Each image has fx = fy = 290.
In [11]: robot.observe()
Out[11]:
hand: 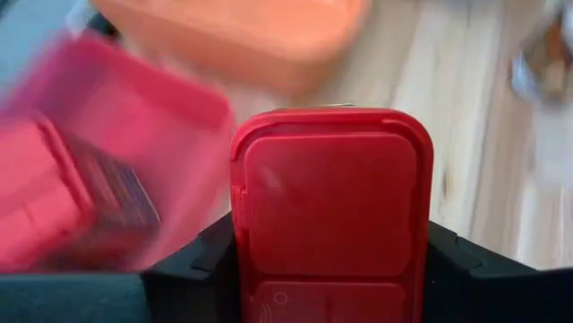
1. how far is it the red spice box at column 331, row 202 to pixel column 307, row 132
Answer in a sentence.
The actual distance between the red spice box at column 331, row 202 and pixel column 307, row 132 is close to 1.7 centimeters.
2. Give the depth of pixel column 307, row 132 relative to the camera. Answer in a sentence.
As far as I can tell, pixel column 307, row 132 is 6.9 centimeters from the camera.
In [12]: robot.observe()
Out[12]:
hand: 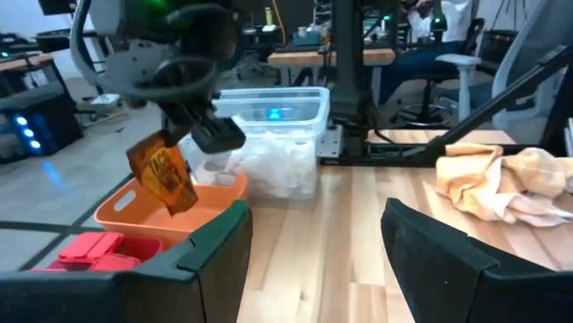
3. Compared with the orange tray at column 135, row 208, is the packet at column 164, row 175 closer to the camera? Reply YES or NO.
YES
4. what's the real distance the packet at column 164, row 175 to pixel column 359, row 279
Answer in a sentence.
Taking depth into account, the packet at column 164, row 175 and pixel column 359, row 279 are 29.2 centimeters apart.
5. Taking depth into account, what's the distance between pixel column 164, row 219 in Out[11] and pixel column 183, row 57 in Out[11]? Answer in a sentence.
The distance from pixel column 164, row 219 in Out[11] to pixel column 183, row 57 in Out[11] is 13.0 centimeters.
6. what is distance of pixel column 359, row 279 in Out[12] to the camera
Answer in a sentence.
From where the picture was taken, pixel column 359, row 279 in Out[12] is about 38.0 centimeters away.
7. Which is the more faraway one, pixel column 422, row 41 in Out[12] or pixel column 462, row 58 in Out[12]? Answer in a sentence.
Of pixel column 422, row 41 in Out[12] and pixel column 462, row 58 in Out[12], the one with the larger depth is pixel column 422, row 41 in Out[12].
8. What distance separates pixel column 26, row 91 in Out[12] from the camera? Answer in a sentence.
Seen from the camera, pixel column 26, row 91 in Out[12] lies at a depth of 305.2 centimeters.
